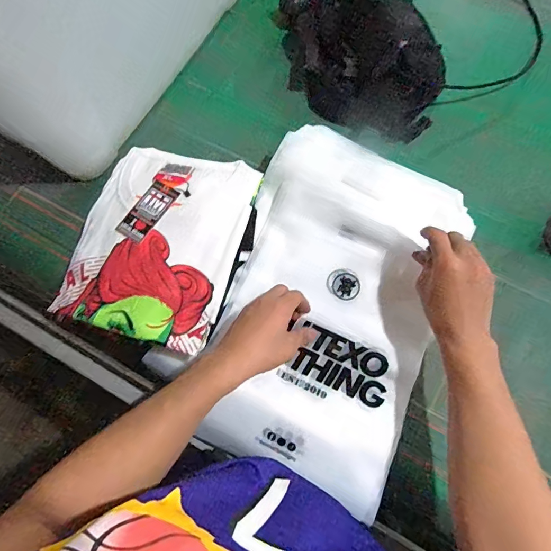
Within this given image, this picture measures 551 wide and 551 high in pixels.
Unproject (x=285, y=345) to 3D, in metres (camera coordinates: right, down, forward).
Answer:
(0.010, 0.078, 0.450)

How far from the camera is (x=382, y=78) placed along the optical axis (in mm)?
648

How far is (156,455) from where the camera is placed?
15.22 inches

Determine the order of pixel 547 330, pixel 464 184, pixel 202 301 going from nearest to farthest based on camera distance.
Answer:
pixel 202 301
pixel 547 330
pixel 464 184

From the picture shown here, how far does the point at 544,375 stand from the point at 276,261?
385mm

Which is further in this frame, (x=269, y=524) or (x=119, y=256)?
(x=119, y=256)

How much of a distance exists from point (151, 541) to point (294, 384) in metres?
0.261

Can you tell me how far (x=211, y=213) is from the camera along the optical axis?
0.522m

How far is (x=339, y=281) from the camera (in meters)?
0.544

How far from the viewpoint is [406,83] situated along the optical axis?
25.00 inches

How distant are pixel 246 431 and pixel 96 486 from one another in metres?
0.185

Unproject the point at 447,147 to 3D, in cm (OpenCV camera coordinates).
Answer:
(28.3, -21.2, 64.6)

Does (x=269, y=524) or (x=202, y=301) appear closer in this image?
(x=269, y=524)

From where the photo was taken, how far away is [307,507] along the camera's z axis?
398mm

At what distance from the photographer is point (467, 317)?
1.381 ft

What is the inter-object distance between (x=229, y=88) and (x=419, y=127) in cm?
33.4

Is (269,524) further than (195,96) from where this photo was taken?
No

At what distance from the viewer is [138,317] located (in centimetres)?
49.3

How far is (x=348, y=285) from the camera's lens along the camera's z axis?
541 mm

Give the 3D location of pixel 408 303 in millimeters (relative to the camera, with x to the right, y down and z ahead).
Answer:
(173, 35, 521)

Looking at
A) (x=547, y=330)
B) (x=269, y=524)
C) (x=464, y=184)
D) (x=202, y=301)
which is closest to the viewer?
(x=269, y=524)

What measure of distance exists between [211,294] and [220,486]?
20.9 cm

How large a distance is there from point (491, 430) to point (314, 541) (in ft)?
0.623
